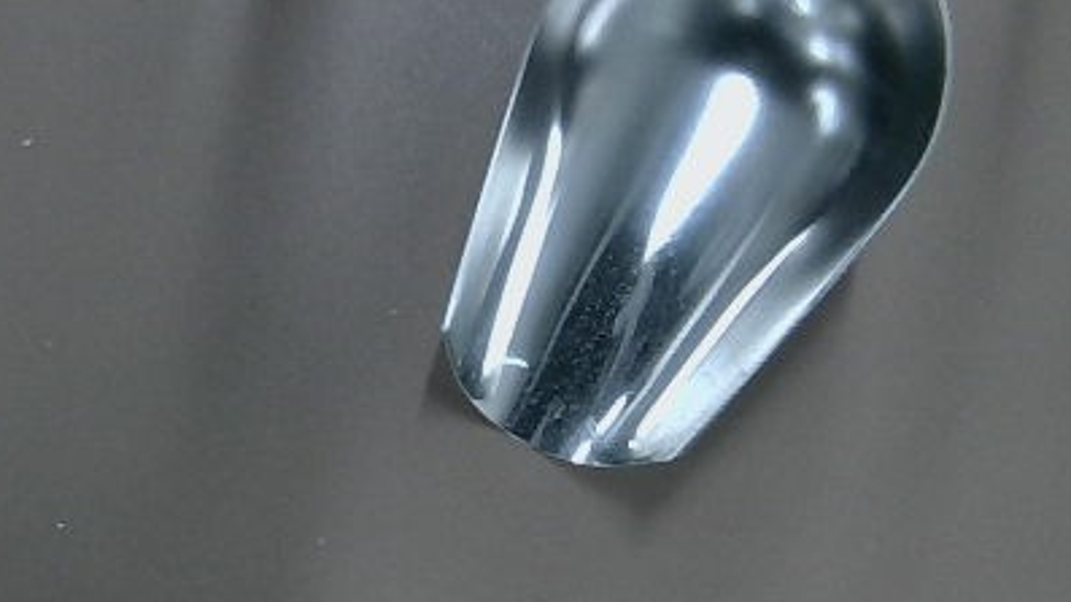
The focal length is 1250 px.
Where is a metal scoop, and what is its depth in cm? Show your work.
Position in the image: (727, 98)
Endpoints: (533, 48), (898, 194)
Size in the image = sqrt((898 - 533)^2 + (194 - 48)^2) = 393 px
Real size: about 9.4 cm
Depth = focal length * real size / size in the image = 1250 * 9.4 / 393 = 29.9 cm
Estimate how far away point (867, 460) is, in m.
0.33
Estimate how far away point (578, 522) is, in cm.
33.2
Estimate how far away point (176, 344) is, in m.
0.34
